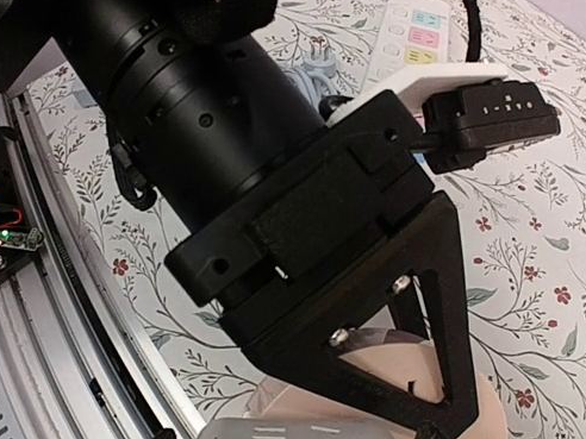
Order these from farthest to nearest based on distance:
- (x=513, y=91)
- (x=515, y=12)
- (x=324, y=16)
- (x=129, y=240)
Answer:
(x=515, y=12), (x=324, y=16), (x=129, y=240), (x=513, y=91)

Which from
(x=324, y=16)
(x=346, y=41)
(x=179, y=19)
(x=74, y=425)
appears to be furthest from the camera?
(x=324, y=16)

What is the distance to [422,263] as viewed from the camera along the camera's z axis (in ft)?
0.33

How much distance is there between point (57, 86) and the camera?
1.362 feet

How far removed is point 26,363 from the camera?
0.26 meters

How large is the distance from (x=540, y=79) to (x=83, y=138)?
52.8 cm

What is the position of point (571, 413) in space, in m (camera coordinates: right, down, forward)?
(0.214, 0.146, 0.235)

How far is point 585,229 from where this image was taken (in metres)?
0.32

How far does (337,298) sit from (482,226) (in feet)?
0.88

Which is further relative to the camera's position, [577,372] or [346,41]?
[346,41]

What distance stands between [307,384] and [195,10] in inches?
4.08

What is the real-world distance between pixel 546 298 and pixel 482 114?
0.23 metres

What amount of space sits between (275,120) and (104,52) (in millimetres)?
57

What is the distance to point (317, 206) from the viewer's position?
0.270ft

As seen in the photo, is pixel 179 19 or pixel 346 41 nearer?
pixel 179 19

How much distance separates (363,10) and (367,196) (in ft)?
1.59

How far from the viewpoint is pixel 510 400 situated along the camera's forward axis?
24.5cm

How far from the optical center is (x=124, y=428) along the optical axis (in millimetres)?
237

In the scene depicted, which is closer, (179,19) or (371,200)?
(371,200)

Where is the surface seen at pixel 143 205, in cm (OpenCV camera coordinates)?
(-5.0, -0.5, 13.0)

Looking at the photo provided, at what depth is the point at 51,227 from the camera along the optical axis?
0.32 metres

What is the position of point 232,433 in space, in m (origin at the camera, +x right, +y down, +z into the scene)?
(-0.014, 0.051, 0.086)

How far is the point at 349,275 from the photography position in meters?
0.10
